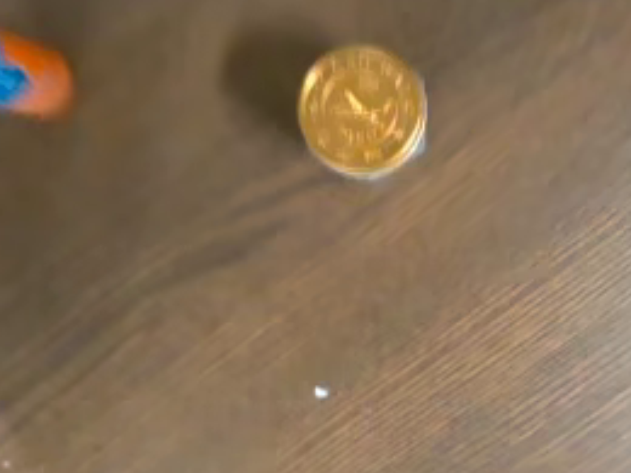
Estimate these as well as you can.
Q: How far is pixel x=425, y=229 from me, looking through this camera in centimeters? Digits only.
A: 29.3
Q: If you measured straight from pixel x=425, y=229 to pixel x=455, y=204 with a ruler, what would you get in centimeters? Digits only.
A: 1.4
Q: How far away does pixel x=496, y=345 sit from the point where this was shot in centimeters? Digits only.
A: 29.2
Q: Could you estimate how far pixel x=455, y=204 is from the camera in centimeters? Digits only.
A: 29.1
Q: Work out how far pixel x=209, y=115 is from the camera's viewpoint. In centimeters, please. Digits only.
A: 30.3
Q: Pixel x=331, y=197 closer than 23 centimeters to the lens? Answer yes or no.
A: no
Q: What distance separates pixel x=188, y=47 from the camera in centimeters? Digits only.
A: 30.3
